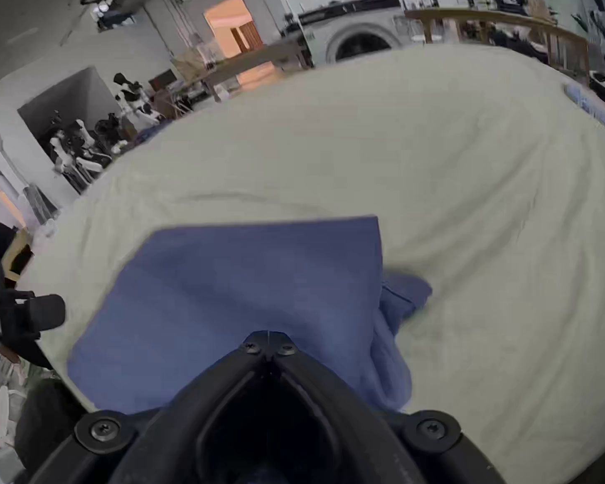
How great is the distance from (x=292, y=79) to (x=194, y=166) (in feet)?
1.854

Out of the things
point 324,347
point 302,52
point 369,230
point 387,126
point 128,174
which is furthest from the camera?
point 302,52

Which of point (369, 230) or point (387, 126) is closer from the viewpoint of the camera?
point (369, 230)

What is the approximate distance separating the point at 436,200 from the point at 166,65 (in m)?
6.684

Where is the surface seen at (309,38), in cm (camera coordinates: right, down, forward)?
(8.6, -110.7, 98.0)

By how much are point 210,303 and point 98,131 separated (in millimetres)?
5479

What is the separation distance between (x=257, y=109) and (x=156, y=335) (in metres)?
0.562

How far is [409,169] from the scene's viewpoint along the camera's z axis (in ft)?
0.699

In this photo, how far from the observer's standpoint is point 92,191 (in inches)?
26.02

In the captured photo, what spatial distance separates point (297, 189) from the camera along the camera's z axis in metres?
0.243

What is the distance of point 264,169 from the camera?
29.5 centimetres

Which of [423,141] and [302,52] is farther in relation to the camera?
[302,52]

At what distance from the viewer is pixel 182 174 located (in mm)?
388

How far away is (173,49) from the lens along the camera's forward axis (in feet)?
12.746

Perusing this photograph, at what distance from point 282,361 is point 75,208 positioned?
1034mm

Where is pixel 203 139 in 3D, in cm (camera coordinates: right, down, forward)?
(-23.8, -25.2, 50.7)

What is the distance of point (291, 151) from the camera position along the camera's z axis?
0.307 meters

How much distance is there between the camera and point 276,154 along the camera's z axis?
1.028 feet

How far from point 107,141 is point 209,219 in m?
5.067

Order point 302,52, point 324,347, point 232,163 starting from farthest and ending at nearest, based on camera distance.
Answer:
1. point 302,52
2. point 232,163
3. point 324,347

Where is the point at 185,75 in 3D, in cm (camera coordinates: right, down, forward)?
(-77.4, -116.7, 122.9)

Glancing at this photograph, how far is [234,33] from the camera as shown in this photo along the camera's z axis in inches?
166.15

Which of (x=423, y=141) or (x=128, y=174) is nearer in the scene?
(x=423, y=141)
